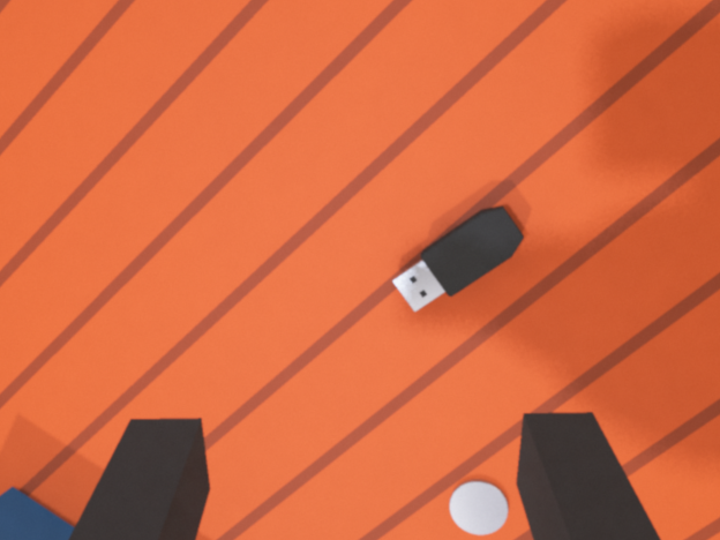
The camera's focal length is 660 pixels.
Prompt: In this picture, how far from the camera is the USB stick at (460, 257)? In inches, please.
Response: I'd estimate 7.6 in.

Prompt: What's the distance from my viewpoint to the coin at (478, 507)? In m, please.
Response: Looks like 0.217 m.

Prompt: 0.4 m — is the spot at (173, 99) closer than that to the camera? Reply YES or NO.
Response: YES

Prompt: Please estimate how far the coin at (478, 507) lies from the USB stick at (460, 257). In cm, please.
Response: It's about 8.5 cm.

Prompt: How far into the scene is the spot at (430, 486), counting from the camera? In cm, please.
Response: About 22.1 cm from the camera.

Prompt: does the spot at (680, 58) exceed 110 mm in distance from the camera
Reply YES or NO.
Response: YES

